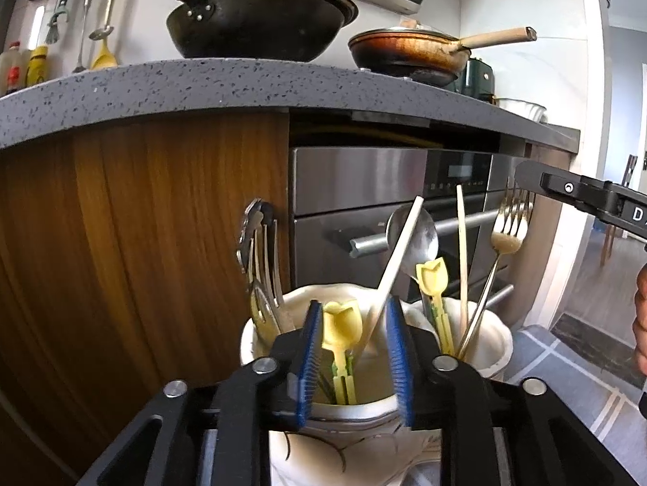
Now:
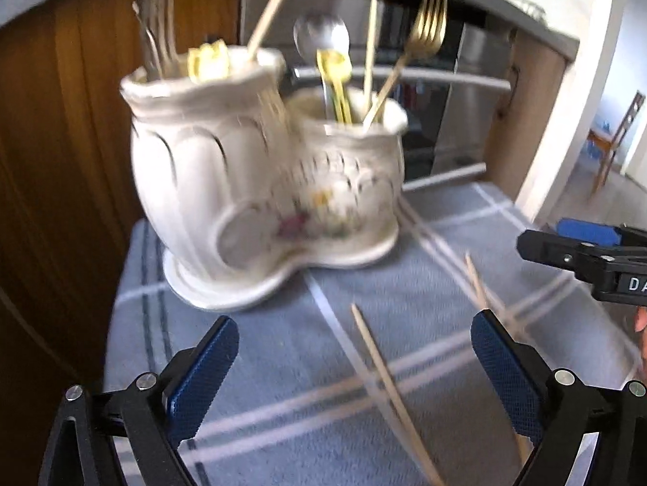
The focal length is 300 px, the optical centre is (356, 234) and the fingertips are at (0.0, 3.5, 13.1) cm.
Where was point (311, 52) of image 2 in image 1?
[411, 266]
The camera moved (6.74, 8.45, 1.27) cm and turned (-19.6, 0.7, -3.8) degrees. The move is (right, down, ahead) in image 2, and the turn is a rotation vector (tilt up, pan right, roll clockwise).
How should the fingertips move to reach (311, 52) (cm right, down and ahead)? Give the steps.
Match in image 1: (411, 266)
Lens distortion: too large to triangulate
Estimated depth ~ 18.8 cm
Right of the camera ~ -3.3 cm
Down from the camera ~ -13.3 cm
Offset = (right, down, depth) - fingertips = (-3.3, -13.3, 18.8) - (0.0, 3.5, 13.1) = (-3.3, -16.8, 5.7) cm
Between the fingers? no
